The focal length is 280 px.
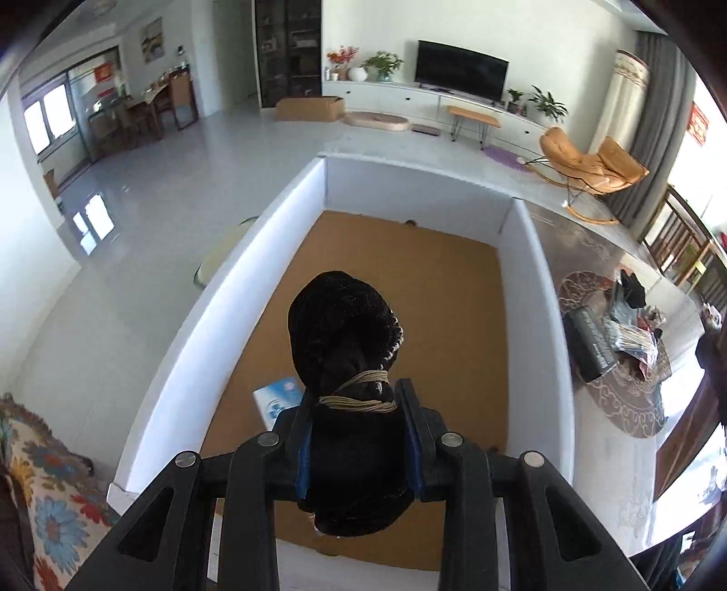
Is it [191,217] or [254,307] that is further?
[191,217]

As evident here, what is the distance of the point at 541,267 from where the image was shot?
267mm

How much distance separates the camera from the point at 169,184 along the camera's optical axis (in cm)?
177.1

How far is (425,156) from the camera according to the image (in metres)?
1.950

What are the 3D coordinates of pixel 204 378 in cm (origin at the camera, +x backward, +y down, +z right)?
(-23.3, 5.8, -14.4)

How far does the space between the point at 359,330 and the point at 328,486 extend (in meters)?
0.061

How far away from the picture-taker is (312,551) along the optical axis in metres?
0.183

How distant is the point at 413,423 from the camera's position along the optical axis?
0.089m

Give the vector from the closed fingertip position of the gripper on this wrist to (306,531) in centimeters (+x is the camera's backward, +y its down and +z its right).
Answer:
(-6.4, 15.5, -4.5)

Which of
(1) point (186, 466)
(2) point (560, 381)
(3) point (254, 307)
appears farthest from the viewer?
(3) point (254, 307)

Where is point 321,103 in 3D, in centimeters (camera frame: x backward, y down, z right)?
(-220.4, -212.1, -35.8)

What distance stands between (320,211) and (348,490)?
428mm

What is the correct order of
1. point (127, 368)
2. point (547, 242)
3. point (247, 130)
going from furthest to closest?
point (247, 130) > point (127, 368) > point (547, 242)

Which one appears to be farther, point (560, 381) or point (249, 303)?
point (249, 303)

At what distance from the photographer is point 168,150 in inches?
89.96

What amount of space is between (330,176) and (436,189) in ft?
0.570

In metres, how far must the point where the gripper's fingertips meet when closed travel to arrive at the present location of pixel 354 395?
0.029

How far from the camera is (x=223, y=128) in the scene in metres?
2.507

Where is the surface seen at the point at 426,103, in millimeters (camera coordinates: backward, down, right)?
(-2189, -2146, 696)

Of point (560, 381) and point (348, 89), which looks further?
point (348, 89)

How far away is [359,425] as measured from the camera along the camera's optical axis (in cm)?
9.7

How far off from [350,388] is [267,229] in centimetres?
27.1

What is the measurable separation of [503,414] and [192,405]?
30.9cm

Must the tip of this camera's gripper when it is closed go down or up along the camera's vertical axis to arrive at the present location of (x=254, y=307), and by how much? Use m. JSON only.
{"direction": "up", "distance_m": 0.046}

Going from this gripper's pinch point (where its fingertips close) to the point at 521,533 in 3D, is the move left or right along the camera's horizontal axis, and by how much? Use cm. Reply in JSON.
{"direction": "right", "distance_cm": 4.2}

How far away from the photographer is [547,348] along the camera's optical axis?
0.221 metres

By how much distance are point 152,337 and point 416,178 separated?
1.216m
